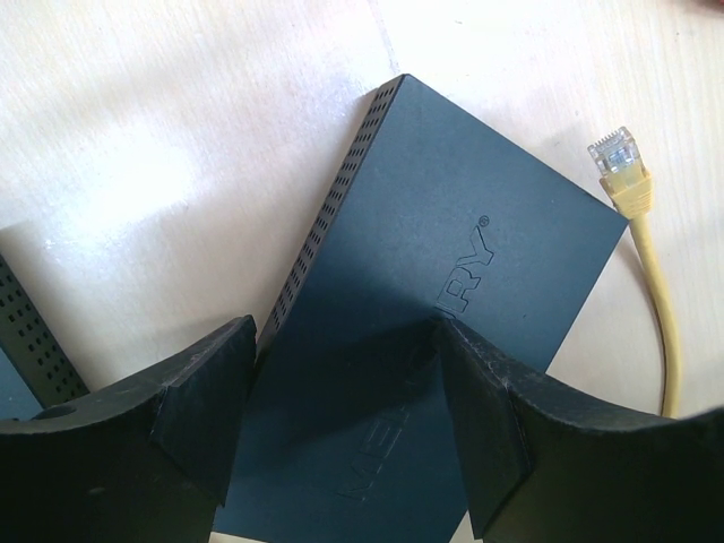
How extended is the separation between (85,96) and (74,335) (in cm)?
7.4

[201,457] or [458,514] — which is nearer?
[201,457]

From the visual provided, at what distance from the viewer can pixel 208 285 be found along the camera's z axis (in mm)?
149

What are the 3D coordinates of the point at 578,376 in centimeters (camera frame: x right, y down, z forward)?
(9.7, 4.5, 20.0)

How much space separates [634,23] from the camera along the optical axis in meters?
0.165

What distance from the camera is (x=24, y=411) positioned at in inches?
4.71

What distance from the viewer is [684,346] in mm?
213

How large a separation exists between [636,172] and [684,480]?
140 millimetres

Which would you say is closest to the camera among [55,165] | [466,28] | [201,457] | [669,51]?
[201,457]

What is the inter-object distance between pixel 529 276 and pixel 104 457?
0.423ft

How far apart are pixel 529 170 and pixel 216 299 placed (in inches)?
4.38

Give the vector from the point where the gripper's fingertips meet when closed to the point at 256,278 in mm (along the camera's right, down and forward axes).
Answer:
(-32, -16, 3)

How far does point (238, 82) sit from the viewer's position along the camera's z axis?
136 mm

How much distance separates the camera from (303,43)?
0.453 feet

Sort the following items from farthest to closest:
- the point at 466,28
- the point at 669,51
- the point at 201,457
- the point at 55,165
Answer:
the point at 669,51 → the point at 466,28 → the point at 55,165 → the point at 201,457

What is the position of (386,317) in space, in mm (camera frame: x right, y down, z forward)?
(7, 12, 140)

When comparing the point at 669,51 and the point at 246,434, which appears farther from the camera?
the point at 669,51

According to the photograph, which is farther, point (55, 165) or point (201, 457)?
point (55, 165)

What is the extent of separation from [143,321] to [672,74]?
0.220 m

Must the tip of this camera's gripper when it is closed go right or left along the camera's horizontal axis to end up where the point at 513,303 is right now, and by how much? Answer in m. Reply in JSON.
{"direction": "right", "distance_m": 0.056}

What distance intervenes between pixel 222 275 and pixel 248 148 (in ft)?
0.140

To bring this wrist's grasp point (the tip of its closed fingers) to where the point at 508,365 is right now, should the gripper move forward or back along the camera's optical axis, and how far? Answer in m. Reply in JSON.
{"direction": "back", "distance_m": 0.050}

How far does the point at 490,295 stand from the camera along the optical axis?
0.147 m

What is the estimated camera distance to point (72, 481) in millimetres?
57

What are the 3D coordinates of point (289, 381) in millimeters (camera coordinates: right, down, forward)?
(-24, 32, 138)

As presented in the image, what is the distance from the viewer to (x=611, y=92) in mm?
170

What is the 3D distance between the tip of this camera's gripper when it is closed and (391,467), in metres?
0.053
